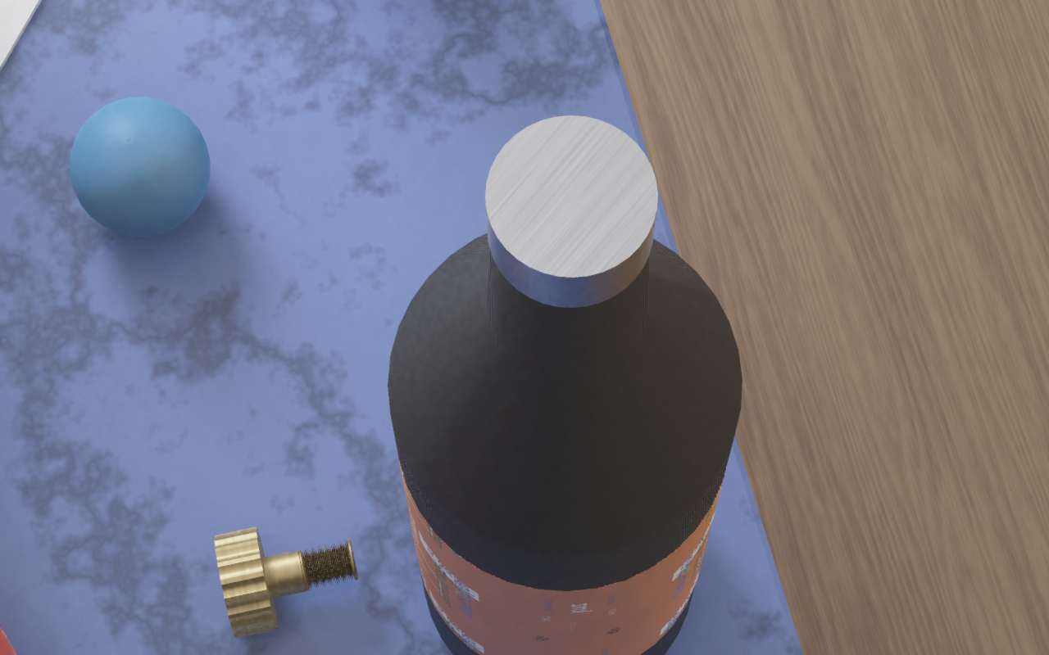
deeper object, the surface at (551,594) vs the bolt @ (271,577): The bolt @ (271,577)
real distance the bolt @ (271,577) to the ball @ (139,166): 120 millimetres
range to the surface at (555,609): 623 millimetres
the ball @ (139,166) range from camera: 753 millimetres
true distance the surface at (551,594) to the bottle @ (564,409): 87 millimetres
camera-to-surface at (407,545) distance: 760 millimetres
